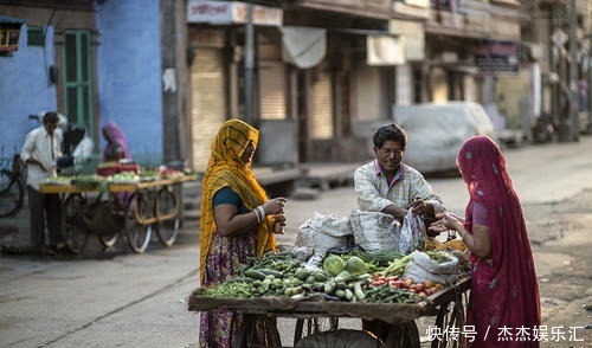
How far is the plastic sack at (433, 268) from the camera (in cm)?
612.9
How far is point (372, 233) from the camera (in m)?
6.87
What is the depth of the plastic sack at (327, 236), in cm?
698.8
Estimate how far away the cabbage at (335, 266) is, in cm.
630.1
